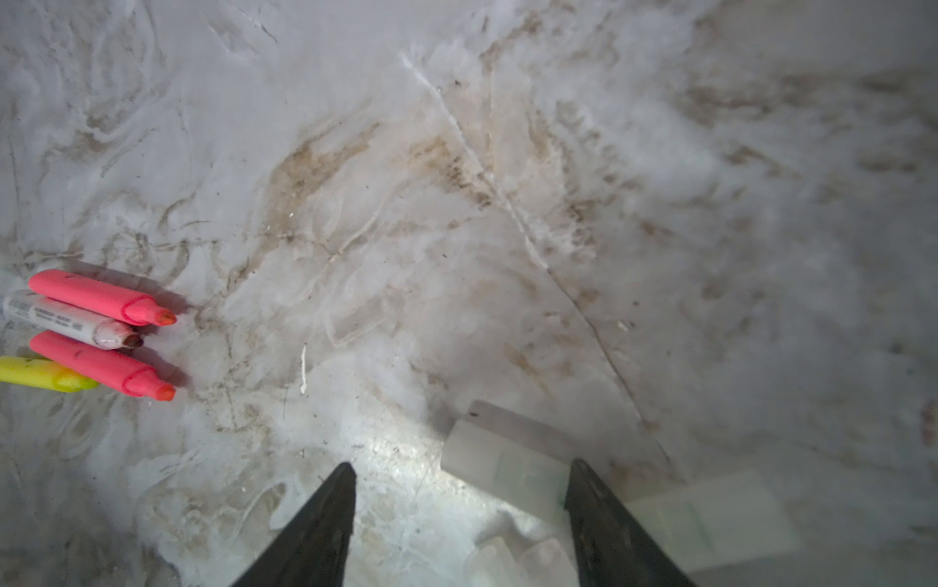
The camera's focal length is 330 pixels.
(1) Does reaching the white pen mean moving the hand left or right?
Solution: left
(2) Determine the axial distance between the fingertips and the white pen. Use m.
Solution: 0.080 m
